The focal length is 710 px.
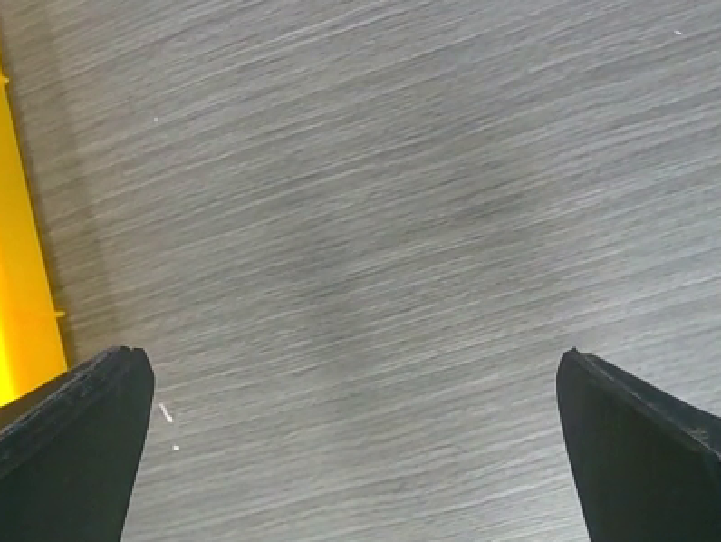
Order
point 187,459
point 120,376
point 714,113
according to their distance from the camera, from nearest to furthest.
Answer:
1. point 120,376
2. point 714,113
3. point 187,459

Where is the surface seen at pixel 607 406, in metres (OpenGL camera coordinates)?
(0.042, -0.023, -0.121)

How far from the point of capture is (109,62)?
0.366m

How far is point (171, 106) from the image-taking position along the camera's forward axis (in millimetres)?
357

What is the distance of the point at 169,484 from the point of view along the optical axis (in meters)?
0.350

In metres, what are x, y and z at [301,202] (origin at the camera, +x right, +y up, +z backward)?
(-0.028, 0.033, -0.340)

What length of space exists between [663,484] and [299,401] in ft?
0.824

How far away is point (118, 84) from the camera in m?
0.364

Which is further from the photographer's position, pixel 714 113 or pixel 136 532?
pixel 136 532

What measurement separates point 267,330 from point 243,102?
0.112 meters

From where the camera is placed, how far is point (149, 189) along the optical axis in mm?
358

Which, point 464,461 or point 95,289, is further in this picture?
point 95,289

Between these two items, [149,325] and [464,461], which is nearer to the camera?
[464,461]

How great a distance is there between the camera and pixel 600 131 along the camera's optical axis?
31.1cm

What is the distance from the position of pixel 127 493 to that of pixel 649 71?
0.274 metres

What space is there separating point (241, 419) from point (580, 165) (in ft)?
0.644

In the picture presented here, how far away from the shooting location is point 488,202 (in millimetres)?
321

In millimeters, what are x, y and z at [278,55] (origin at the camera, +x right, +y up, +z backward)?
(-40, 104, -346)

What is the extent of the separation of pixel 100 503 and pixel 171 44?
0.287m

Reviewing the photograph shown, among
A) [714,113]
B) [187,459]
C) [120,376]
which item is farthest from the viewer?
[187,459]

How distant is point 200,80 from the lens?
1.163ft

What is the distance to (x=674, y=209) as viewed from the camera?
0.994 feet

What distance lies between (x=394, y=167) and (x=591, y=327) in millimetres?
114
